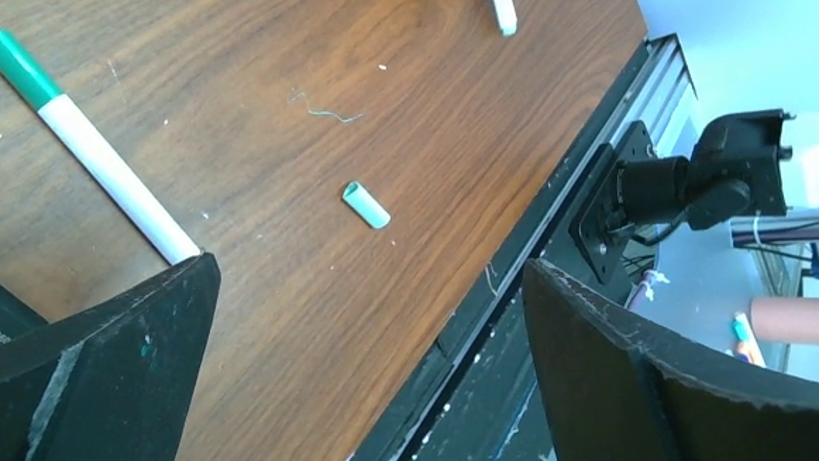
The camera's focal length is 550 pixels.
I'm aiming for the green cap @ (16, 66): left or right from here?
Left

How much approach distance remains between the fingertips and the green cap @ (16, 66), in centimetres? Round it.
About 9 cm

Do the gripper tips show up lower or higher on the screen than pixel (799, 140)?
Lower

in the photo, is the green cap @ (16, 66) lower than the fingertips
No

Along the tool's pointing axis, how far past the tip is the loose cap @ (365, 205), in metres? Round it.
About 0.12 m

